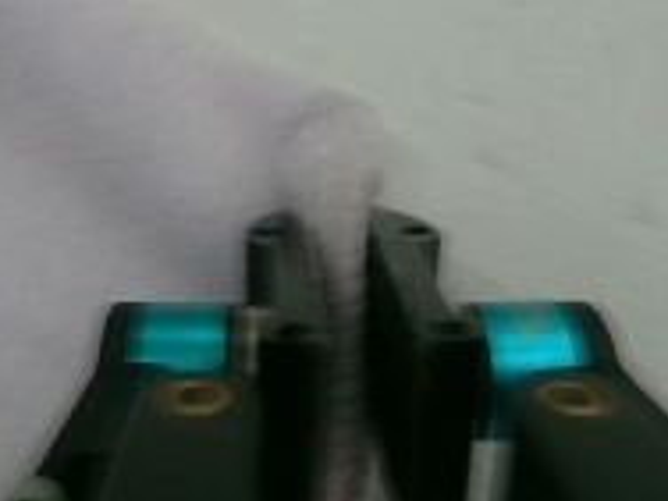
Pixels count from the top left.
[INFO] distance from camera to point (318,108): 115 millimeters
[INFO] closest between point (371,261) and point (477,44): Point (371,261)
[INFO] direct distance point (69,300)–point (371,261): 40 millimeters
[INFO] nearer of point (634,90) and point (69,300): Point (69,300)
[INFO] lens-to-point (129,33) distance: 125 millimeters
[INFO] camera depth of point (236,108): 116 millimeters
